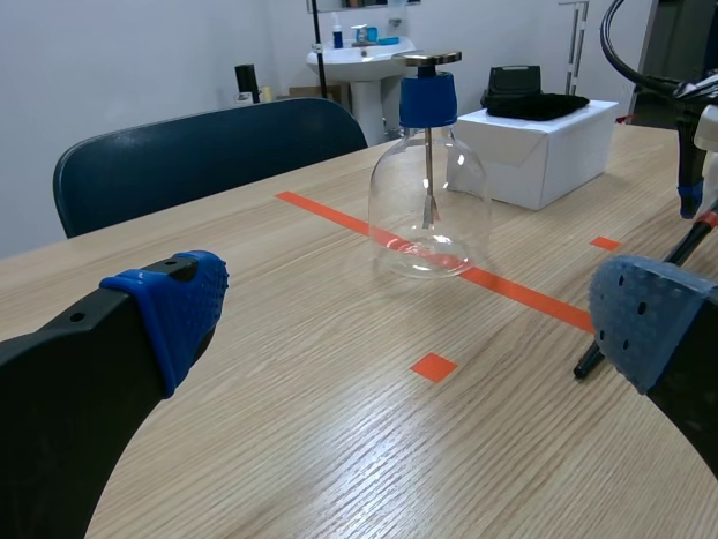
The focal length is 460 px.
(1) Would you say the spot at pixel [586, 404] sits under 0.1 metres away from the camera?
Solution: no
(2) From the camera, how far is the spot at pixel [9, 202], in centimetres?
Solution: 146.0 centimetres from the camera.
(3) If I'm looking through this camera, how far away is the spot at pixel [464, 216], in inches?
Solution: Around 12.0 inches.
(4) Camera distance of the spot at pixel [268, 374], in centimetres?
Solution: Its depth is about 26.3 centimetres.
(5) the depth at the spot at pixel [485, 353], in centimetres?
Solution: Estimated at 26.5 centimetres.
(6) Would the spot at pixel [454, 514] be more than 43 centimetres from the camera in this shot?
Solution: no
